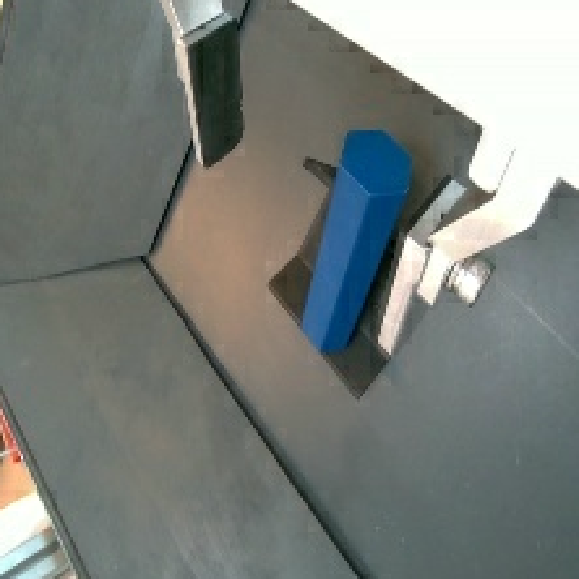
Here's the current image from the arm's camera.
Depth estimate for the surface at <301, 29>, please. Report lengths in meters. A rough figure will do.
0.40 m
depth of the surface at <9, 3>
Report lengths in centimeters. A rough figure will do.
40 cm
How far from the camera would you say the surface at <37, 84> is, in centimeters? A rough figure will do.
43 cm
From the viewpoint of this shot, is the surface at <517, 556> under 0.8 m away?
yes
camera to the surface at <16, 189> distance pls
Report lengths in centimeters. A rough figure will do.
47 cm
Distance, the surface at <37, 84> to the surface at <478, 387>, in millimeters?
496 mm
